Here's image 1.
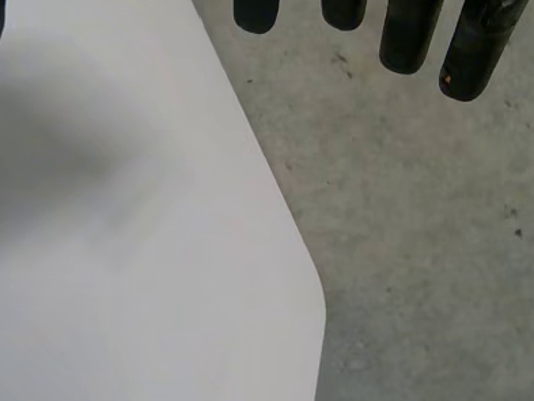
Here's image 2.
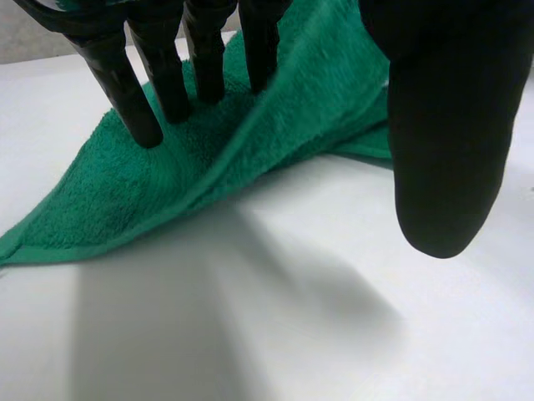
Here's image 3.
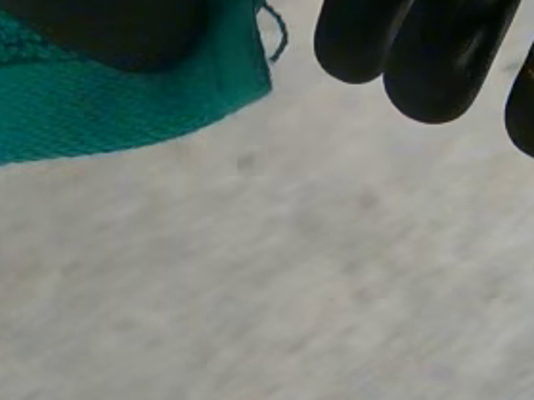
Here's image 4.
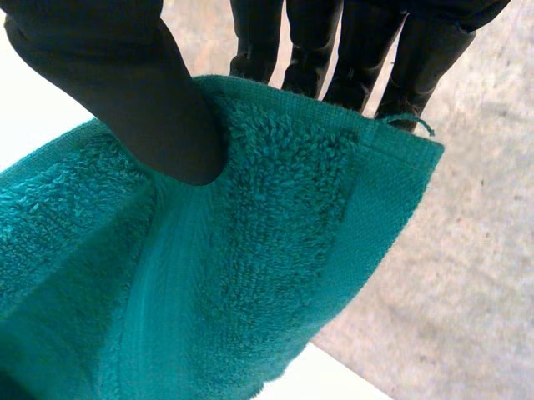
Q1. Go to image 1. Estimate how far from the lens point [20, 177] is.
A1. 22.1 cm

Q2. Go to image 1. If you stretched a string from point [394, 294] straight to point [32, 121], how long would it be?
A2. 46.0 cm

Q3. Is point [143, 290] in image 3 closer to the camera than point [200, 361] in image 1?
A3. no

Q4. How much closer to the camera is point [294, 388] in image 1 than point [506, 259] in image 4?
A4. 14.3 cm

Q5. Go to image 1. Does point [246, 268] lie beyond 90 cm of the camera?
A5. no

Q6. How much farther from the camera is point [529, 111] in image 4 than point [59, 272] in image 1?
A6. 32.9 cm

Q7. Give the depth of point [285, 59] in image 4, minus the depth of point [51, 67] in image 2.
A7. 19.7 cm

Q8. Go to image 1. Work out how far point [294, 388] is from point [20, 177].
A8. 28.4 cm

